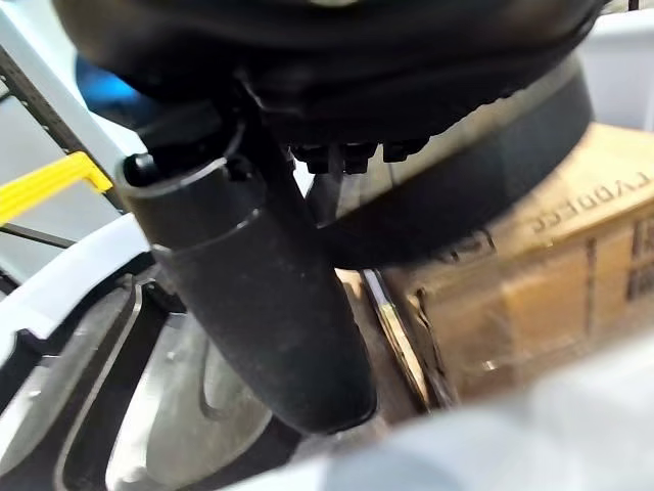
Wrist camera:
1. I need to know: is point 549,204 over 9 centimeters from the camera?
yes
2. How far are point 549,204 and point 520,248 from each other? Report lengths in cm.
Point 520,248 lies at a distance from point 549,204 of about 2.7 centimeters.
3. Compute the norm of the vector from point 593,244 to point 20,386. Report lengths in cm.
Straight-line distance, point 593,244 to point 20,386: 41.0 centimeters.
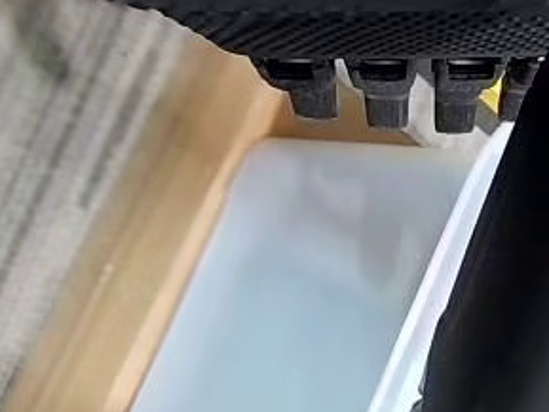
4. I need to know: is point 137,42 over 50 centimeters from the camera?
yes
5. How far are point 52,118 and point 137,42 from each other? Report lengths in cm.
Point 137,42 lies at a distance from point 52,118 of about 10.8 centimeters.
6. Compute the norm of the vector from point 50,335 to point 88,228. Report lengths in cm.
Straight-line distance, point 50,335 to point 88,228: 10.8 centimeters.
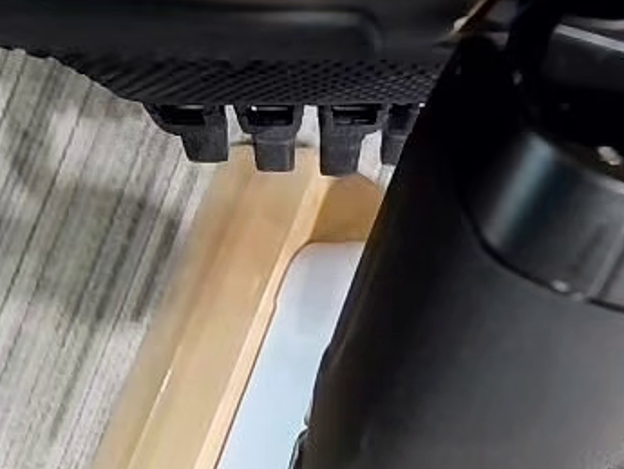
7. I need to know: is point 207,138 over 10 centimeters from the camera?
yes
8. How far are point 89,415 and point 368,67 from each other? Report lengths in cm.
Point 368,67 lies at a distance from point 89,415 of about 59.8 centimeters.
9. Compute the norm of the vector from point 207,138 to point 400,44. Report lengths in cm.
Straight-line distance, point 207,138 to point 400,44: 11.7 centimeters.
